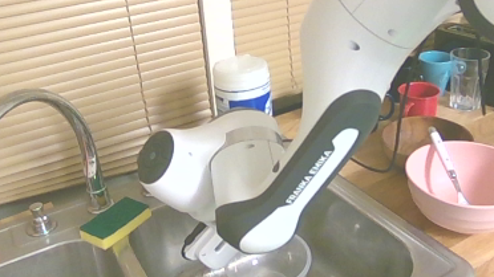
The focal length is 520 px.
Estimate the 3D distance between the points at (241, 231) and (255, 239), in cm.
1.9
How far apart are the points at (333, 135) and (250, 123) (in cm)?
16.0
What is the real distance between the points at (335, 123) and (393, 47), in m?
0.088
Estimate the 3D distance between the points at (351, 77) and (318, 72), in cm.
3.2
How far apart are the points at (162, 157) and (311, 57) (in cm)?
23.2
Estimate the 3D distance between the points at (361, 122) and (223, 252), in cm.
38.9
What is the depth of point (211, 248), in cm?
77.2
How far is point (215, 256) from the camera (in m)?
0.783
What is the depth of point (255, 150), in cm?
61.5
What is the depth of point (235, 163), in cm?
60.9
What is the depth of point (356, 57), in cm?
47.8
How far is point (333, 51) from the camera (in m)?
0.483
